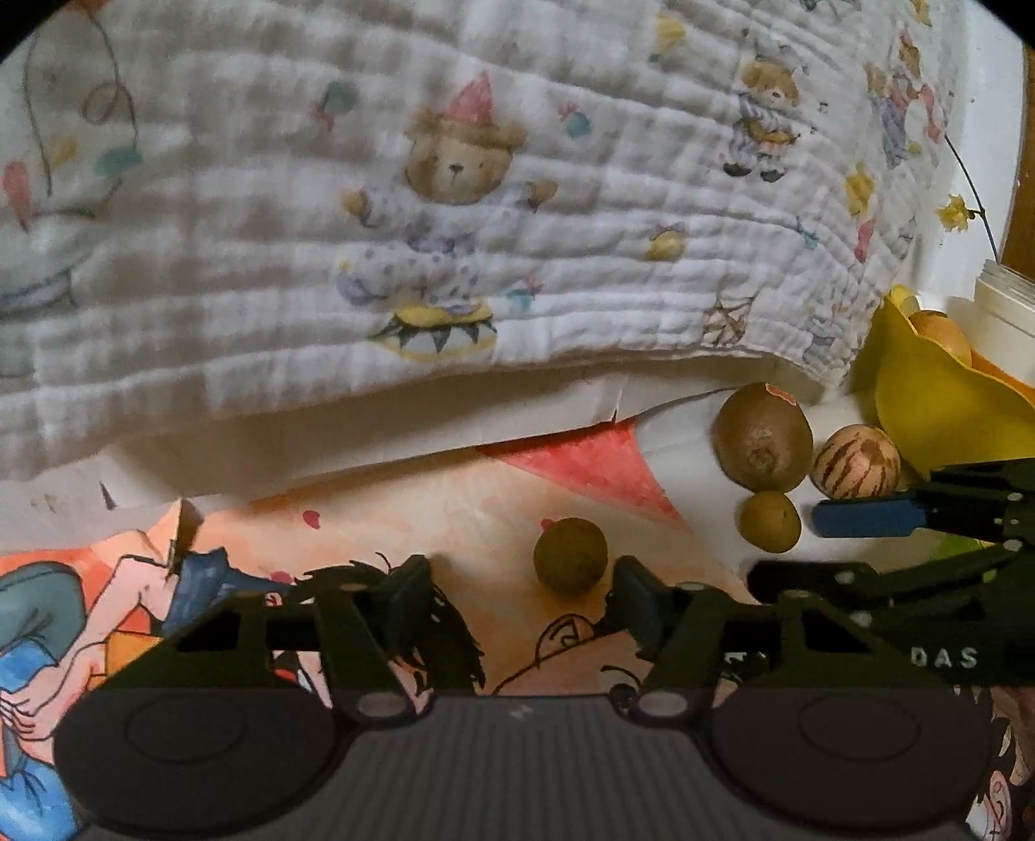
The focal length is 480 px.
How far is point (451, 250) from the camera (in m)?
0.116
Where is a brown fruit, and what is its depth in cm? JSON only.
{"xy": [569, 556], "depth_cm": 16.4}
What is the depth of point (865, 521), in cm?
18.3
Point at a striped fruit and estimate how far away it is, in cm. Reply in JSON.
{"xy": [857, 465], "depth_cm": 20.9}
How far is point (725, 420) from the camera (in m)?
0.224
